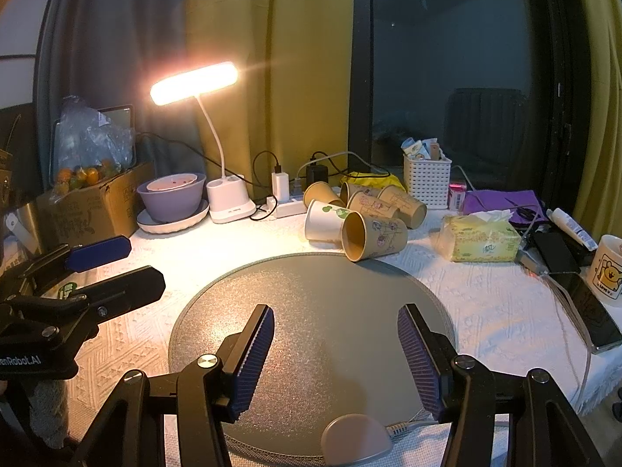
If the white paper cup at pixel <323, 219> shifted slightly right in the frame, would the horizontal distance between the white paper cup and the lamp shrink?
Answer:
no
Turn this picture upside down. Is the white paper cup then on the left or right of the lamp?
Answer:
left
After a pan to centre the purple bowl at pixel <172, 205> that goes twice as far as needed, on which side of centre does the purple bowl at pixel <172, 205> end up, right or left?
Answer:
right
